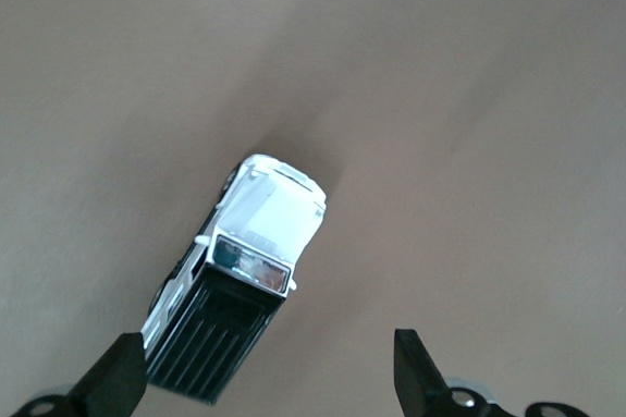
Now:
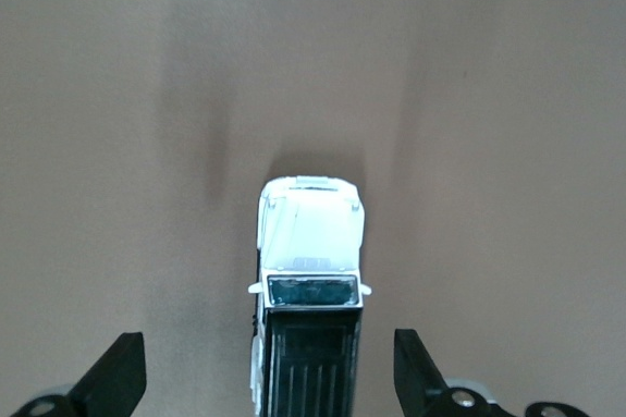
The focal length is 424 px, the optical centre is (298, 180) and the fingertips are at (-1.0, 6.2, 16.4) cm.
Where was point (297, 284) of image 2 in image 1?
[240, 254]
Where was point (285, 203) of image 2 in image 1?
[264, 180]
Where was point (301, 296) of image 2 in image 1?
[239, 265]
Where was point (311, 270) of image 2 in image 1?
[257, 247]
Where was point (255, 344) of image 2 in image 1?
[170, 286]
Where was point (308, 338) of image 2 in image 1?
[228, 304]
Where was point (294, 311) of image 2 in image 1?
[228, 276]
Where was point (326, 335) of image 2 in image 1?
[245, 308]
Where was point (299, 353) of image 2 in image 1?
[215, 312]
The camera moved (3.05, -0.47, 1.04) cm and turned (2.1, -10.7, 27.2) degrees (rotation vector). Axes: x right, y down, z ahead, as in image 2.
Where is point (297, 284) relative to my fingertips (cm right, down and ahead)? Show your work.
Same point in image 1: (240, 254)
Lens distortion: small
Corrected for the turn = (240, 254) rotated by (-2.1, 10.7, -27.2) degrees = (361, 270)
Parallax in x = 361 - 297 = 64 px
Pixels from centre = 361 - 298 = 63 px
Depth = (focal length * move right - pixels from centre * move ahead) / parallax = (424 * 3.05 - 63 * 1.04) / 64 = (1293.2 - 65.52) / 64 = 1227.68 / 64 = 19.2 cm
Right of the camera = (x - centre x) * depth / focal length = (297 - 298) * 19.2 / 424 = 0.0 cm
Down from the camera = (y - centre y) * depth / focal length = (284 - 180) * 19.2 / 424 = 4.7 cm
Offset = (right, down, depth) - fingertips = (0.0, 4.7, 19.2) - (-1.0, 6.2, 16.4) = (1.0, -1.5, 2.8) cm
Is that point where the fingertips would close? no
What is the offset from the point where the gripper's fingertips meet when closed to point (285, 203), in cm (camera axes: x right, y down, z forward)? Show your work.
Same point in image 1: (264, 180)
Lens distortion: small
Corrected for the turn = (264, 180) rotated by (-2.1, 10.7, -27.2) degrees = (348, 192)
Parallax in x = 348 - 285 = 63 px
Pixels from centre = 348 - 298 = 50 px
Depth = (focal length * move right - pixels from centre * move ahead) / parallax = (424 * 3.05 - 50 * 1.04) / 63 = (1293.2 - 52) / 63 = 1241.2 / 63 = 19.7 cm
Right of the camera = (x - centre x) * depth / focal length = (285 - 298) * 19.7 / 424 = -0.6 cm
Down from the camera = (y - centre y) * depth / focal length = (203 - 180) * 19.7 / 424 = 1.1 cm
Offset = (right, down, depth) - fingertips = (-0.6, 1.1, 19.7) - (-1.0, 6.2, 16.4) = (0.4, -5.1, 3.3) cm
Is that point where the fingertips would close? no
